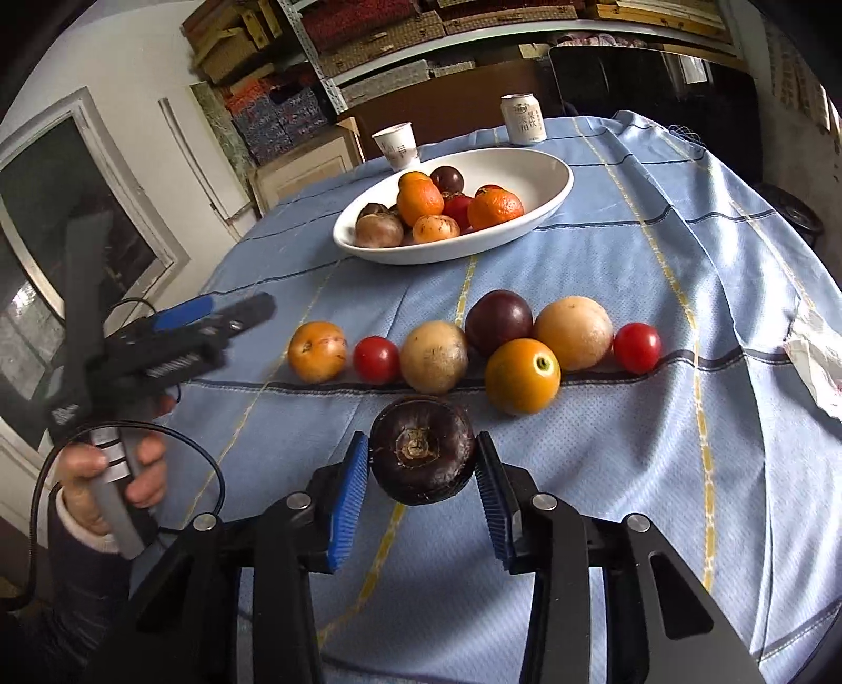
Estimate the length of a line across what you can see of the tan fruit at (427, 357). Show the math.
Physical size ≈ 3.8 cm
Opposite edges: (399, 357), (467, 357)
Size in the image = 467 − 399 = 68 px
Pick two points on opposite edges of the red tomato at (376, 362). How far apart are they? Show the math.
Physical size ≈ 3.0 cm
Opposite edges: (374, 335), (378, 385)
Size in the image = √((378 − 374)² + (385 − 335)²) = 50 px
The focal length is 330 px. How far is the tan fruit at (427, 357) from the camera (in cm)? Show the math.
Distance from the camera = focal length × physical size ÷ size in the image = 330 × 3.8 ÷ 68 = 18.4 cm
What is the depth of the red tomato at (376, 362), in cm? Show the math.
Distance from the camera = focal length × physical size ÷ size in the image = 330 × 3.0 ÷ 50 = 19.8 cm
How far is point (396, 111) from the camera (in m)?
1.072
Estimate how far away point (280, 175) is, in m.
1.299
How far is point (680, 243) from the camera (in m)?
0.185
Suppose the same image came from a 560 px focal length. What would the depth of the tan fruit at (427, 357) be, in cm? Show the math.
Distance from the camera = focal length × physical size ÷ size in the image = 560 × 3.8 ÷ 68 = 31.3 cm
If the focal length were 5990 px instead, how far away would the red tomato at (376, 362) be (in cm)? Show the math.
Distance from the camera = focal length × physical size ÷ size in the image = 5990 × 3.0 ÷ 50 = 359.4 cm
